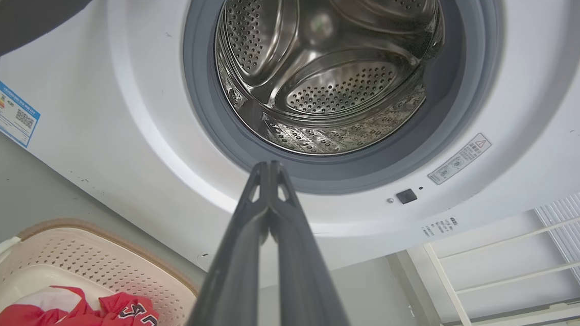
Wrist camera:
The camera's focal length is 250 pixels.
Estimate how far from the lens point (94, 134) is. 353 millimetres
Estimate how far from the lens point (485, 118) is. 294 millimetres
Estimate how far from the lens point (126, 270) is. 382 millimetres
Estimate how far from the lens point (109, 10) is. 247 millimetres
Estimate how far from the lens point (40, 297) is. 340 millimetres
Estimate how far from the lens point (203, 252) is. 513 millimetres
